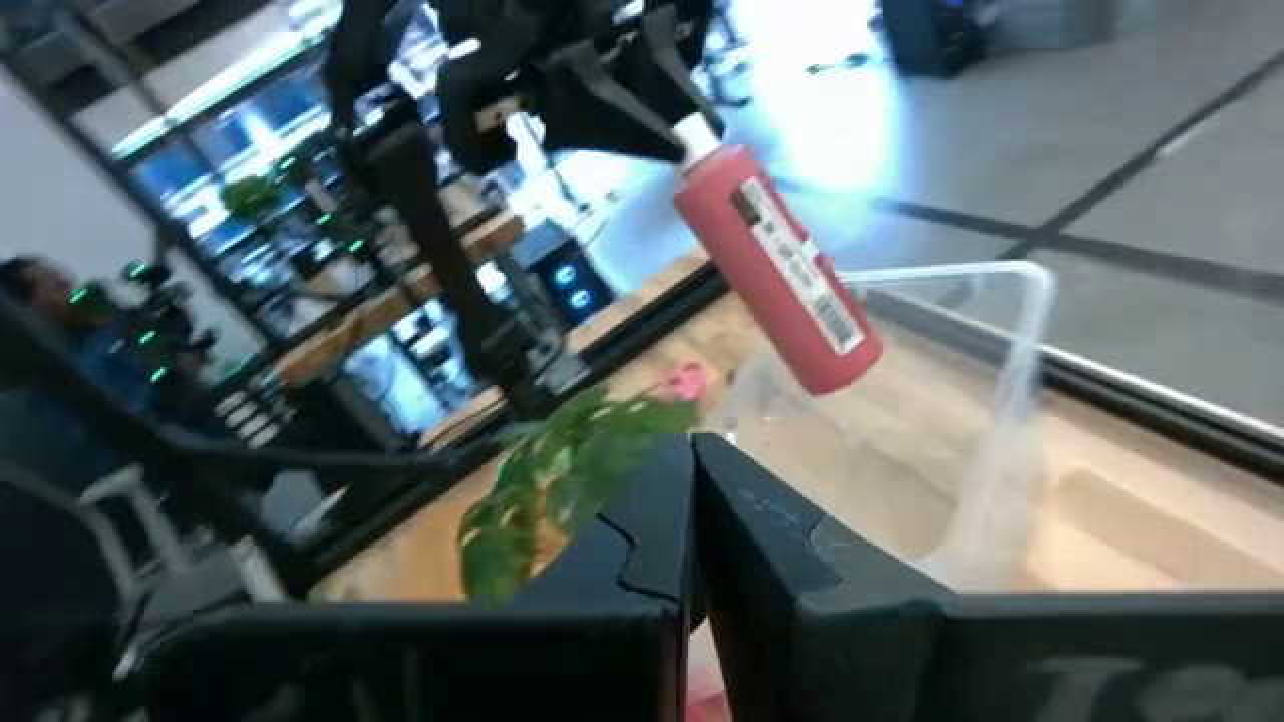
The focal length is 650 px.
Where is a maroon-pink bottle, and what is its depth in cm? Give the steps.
Location: (773, 263)
Edge pixels: (674, 126), (856, 378)
Span in the image = √((856 - 674)² + (378 - 126)²) = 311 px
Actual span ≈ 16.0 cm
Distance from the camera = focal length × actual span / span in the image = 650 × 16.0 / 311 = 33.4 cm
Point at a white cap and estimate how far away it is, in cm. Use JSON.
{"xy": [693, 129], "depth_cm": 33.5}
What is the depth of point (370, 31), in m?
0.466
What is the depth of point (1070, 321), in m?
1.736
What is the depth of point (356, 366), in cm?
188.6
